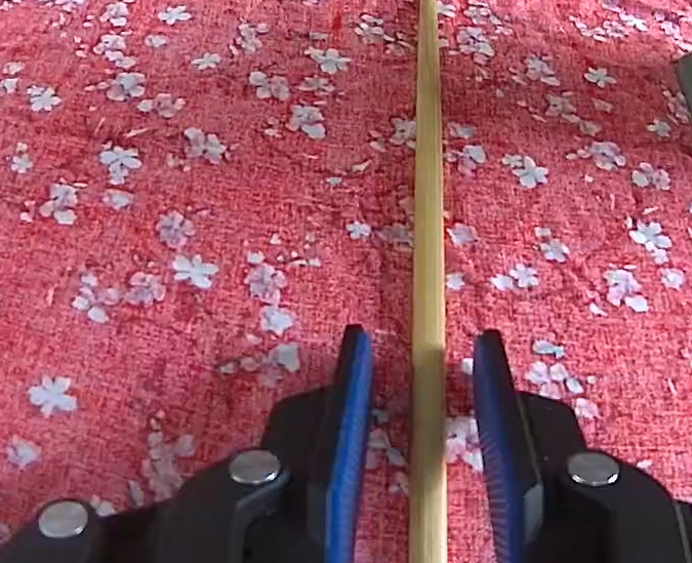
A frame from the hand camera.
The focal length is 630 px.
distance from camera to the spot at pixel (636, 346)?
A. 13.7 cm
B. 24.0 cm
A.
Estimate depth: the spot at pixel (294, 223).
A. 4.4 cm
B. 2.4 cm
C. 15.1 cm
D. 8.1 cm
C.
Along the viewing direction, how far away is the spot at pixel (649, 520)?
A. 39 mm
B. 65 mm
B.
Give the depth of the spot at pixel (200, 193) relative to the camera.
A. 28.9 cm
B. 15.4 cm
B.
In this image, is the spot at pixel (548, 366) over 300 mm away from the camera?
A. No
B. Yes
A.
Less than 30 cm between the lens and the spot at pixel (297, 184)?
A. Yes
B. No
A.
